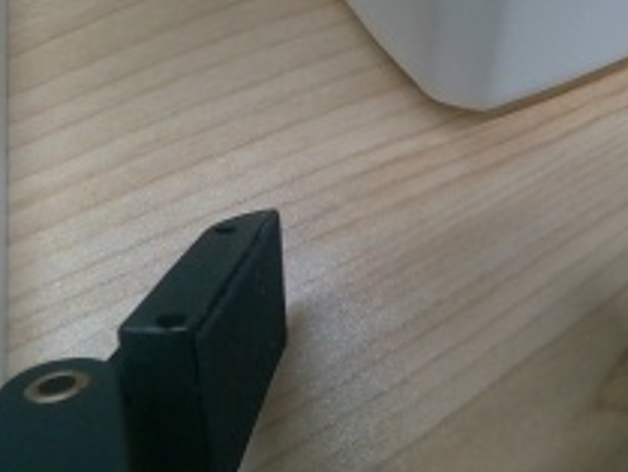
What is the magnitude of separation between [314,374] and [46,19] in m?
0.101

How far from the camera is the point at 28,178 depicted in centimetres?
13.0

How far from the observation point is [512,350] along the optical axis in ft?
0.342

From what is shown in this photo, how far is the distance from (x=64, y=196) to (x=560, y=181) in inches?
3.64

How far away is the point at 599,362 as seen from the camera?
10.2 cm

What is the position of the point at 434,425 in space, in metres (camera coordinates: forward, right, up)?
(0.100, 0.019, -0.029)

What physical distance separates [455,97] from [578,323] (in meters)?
0.046

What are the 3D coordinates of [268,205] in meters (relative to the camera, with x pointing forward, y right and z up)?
(0.122, -0.008, 0.006)

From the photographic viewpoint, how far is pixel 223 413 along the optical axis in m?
0.072

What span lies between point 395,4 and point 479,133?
3.0 centimetres

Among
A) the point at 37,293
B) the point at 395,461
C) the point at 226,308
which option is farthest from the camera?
the point at 37,293

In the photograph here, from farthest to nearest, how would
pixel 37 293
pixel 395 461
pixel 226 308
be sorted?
pixel 37 293
pixel 395 461
pixel 226 308

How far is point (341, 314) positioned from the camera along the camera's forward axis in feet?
0.363

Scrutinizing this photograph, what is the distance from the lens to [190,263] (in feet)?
0.259

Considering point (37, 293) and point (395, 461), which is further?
point (37, 293)

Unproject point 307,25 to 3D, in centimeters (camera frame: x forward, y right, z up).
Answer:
(14.4, -0.1, 4.6)

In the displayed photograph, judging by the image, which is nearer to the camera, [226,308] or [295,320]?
[226,308]

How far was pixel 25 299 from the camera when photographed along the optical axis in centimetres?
11.8

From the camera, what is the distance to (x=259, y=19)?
0.146 m

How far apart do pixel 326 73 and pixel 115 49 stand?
0.046 metres

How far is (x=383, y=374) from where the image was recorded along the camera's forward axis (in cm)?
10.5

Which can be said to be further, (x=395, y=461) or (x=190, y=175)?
(x=190, y=175)

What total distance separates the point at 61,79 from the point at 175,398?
9.7cm
